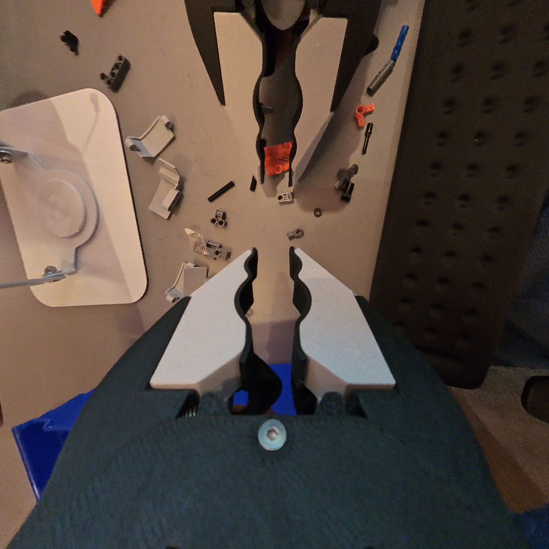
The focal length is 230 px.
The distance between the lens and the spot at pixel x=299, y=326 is 8.1 cm.
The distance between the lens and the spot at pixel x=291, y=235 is 22.4 cm.
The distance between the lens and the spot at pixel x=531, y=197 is 16.9 cm.
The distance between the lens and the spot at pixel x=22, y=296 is 30.1 cm.
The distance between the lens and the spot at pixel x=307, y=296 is 9.6 cm.
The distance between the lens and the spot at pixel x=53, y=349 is 30.8 cm.
